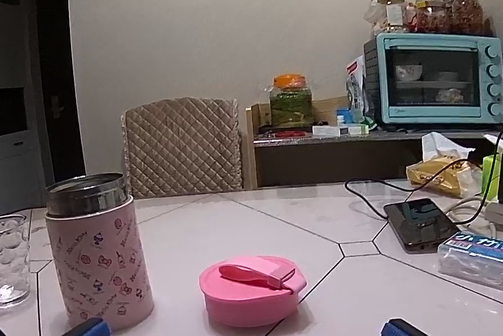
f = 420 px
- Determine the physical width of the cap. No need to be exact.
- 82 mm
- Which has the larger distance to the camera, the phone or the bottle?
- The phone
